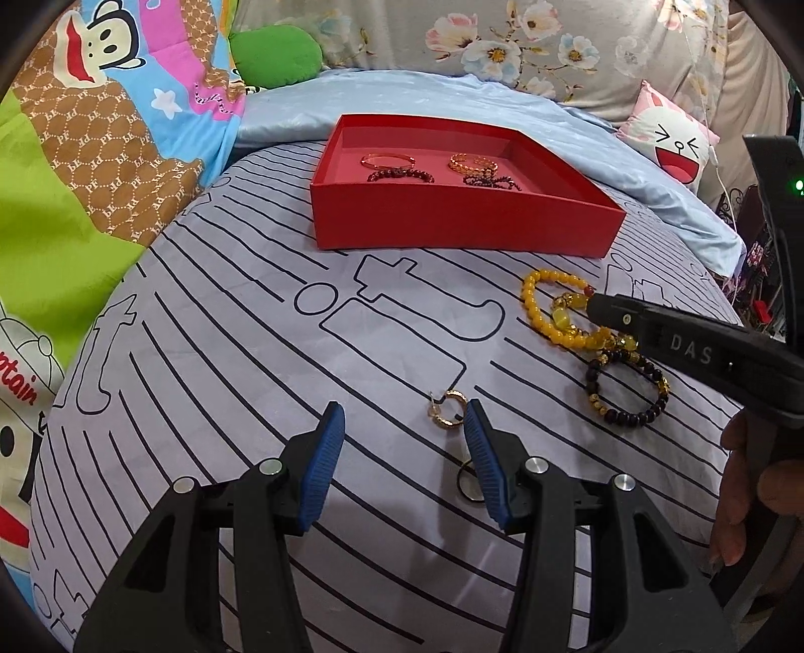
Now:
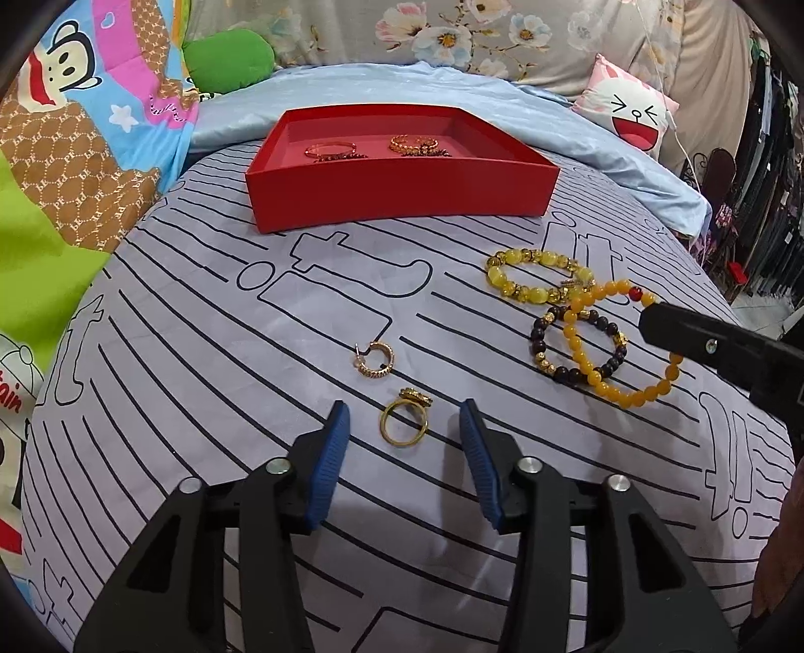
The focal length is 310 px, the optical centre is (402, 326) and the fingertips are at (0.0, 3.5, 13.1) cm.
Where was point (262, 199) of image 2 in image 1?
[325, 214]
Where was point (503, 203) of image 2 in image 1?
[569, 243]
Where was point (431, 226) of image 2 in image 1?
[499, 261]
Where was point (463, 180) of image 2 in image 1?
[533, 217]
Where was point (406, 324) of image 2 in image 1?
[480, 372]
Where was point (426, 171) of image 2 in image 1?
[499, 204]
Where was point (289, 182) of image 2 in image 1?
[356, 199]
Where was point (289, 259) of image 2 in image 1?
[353, 284]
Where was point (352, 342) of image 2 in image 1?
[425, 389]
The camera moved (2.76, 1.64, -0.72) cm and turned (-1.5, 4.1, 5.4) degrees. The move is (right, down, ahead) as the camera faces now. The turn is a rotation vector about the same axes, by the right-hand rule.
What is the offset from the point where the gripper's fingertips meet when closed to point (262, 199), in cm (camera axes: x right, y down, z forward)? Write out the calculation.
Match in image 1: (325, 214)
Lens distortion: too large to triangulate
Depth ≈ 18.1 cm
Right of the camera ≈ -9.4 cm
Down from the camera ≈ -8.5 cm
Offset = (right, down, depth) - fingertips = (-9.4, -8.5, 18.1) - (0.0, 3.5, 13.1) = (-9.4, -12.0, 5.0) cm
Between the fingers? no
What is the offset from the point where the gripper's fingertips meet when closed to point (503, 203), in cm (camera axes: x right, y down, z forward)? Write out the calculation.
Match in image 1: (569, 243)
Lens distortion: too large to triangulate
Depth ≈ 22.7 cm
Right of the camera ≈ 8.2 cm
Down from the camera ≈ -9.9 cm
Offset = (right, down, depth) - fingertips = (8.2, -9.9, 22.7) - (0.0, 3.5, 13.1) = (8.2, -13.4, 9.6) cm
Between the fingers? no
